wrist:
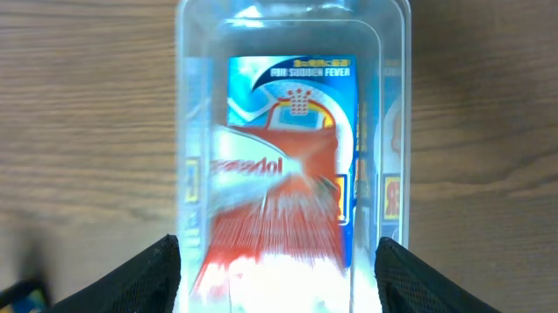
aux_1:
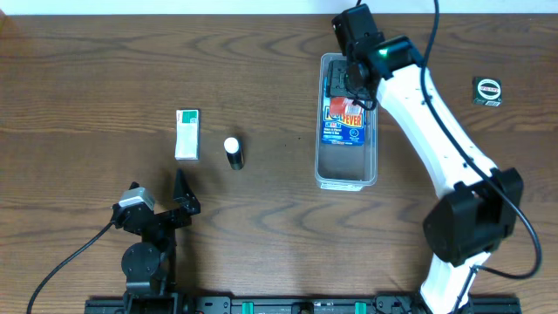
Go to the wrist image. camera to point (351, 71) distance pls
0.219 meters
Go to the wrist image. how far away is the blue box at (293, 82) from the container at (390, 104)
0.096 meters
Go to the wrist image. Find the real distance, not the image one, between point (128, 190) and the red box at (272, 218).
0.148 meters
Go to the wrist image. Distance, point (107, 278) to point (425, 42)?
0.284 meters
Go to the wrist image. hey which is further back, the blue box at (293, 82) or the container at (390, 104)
the container
